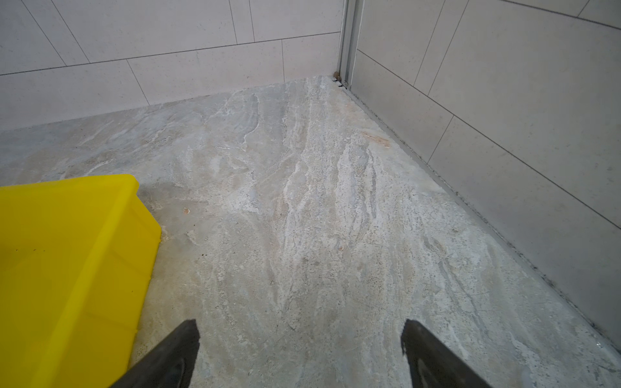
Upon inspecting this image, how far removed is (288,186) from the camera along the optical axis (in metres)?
0.301

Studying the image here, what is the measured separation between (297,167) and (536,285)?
0.293 meters

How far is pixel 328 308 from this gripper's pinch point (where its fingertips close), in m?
0.124

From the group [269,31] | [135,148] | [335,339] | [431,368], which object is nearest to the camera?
[431,368]

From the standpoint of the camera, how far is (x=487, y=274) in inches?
8.84

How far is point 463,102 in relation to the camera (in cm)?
30.4

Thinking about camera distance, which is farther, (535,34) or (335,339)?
(535,34)

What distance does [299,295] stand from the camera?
0.215 meters

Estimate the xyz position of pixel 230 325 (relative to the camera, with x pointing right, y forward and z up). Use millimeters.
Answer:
(-65, 200, -105)

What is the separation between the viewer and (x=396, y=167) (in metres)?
0.324

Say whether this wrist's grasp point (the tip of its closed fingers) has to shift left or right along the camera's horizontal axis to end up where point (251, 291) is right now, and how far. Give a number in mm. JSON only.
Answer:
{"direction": "left", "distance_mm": 49}

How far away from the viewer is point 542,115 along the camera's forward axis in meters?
0.232

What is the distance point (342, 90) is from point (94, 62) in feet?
1.520

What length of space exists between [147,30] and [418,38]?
45.5 centimetres

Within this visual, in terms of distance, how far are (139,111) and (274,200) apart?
1.209 ft

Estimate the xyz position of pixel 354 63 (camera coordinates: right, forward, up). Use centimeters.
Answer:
(12.1, 50.1, 30.2)

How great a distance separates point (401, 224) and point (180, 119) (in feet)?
1.395

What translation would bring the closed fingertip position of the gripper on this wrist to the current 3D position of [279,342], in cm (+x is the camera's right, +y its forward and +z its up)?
(-1.8, 9.7, -6.4)

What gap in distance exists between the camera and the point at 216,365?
18.2 cm

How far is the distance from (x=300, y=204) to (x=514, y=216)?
0.912 ft

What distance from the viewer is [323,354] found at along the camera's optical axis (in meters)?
0.186

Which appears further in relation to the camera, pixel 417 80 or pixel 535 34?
pixel 417 80

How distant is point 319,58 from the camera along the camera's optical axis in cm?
50.2

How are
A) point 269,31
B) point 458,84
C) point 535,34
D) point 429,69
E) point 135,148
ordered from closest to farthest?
point 535,34 → point 458,84 → point 429,69 → point 135,148 → point 269,31

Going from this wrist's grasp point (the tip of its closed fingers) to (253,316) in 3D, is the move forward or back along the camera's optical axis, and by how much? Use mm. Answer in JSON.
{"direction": "forward", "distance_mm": 110}

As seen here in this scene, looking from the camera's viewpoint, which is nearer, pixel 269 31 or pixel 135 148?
pixel 135 148

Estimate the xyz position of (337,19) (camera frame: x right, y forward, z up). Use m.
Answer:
(0.076, 0.463, 0.366)
